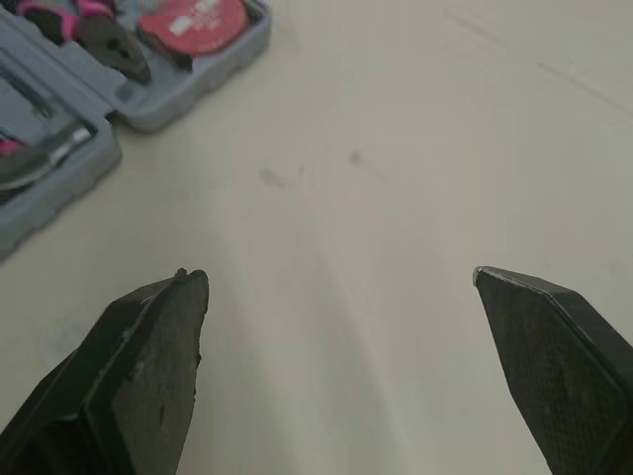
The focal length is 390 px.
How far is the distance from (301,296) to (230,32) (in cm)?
17.6

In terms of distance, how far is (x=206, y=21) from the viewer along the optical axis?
251 mm

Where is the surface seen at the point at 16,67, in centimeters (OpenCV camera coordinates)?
(-18.3, -10.4, 23.7)

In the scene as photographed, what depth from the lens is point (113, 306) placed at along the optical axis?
0.223ft

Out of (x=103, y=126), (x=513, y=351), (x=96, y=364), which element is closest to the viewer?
(x=96, y=364)

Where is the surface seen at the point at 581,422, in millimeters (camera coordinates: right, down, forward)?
(42, 29, 61)

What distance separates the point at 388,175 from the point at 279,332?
112mm

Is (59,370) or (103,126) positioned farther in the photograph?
(103,126)

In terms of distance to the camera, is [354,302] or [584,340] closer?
[584,340]

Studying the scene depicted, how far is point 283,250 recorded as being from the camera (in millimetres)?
208

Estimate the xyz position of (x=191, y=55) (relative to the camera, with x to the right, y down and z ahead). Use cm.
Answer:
(-7.9, -11.6, 24.5)

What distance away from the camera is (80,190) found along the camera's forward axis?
0.21 m

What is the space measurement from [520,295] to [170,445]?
0.238ft

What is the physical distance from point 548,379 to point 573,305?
0.01 metres

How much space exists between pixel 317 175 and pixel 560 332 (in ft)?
0.58

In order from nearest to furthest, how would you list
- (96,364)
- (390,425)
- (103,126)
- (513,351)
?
(96,364)
(513,351)
(390,425)
(103,126)

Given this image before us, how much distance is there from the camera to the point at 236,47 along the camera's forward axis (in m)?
0.25

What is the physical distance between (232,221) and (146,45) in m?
0.14

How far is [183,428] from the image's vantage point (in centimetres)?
7.5

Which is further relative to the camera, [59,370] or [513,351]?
[513,351]

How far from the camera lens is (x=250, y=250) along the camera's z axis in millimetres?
207

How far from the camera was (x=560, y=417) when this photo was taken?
0.07 m

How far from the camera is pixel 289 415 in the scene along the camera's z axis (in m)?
0.17
